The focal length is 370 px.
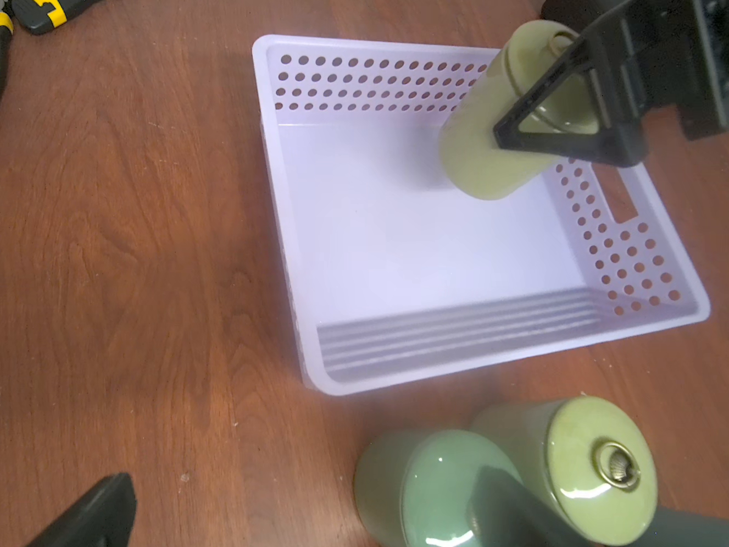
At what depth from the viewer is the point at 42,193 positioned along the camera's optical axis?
25.5 centimetres

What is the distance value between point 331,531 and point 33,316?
0.255m

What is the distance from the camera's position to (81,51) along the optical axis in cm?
30.4

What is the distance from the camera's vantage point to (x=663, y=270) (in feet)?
1.216

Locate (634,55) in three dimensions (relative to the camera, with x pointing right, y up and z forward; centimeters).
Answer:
(13.8, 10.7, 21.6)

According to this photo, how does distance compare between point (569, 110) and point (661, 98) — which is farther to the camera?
point (569, 110)

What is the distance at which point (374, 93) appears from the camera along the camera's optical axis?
1.198 ft

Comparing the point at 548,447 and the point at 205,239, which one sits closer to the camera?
the point at 548,447

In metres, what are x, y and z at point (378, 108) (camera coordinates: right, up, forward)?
(0.012, 0.158, 0.384)

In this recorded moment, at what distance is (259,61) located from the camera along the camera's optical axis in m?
0.267

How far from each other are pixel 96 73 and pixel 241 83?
0.131 metres

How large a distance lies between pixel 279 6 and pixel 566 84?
321mm

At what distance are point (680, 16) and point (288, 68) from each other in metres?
0.243

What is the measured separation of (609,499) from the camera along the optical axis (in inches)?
9.31

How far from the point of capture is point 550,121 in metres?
0.247

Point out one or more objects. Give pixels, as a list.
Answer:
- lavender basket (473,358)

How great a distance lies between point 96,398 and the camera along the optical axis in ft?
0.751

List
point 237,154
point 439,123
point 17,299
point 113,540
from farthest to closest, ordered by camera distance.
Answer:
point 439,123 > point 237,154 > point 17,299 > point 113,540
